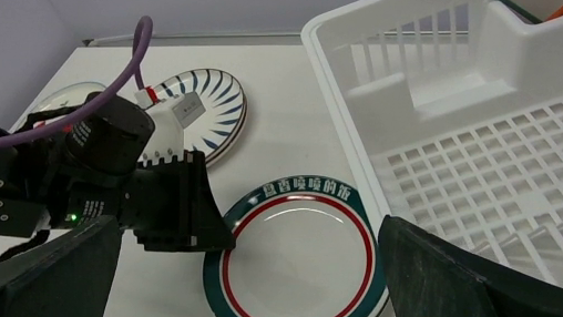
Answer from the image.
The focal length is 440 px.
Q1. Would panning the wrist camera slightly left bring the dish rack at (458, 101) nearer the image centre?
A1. no

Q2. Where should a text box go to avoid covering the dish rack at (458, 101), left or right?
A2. left

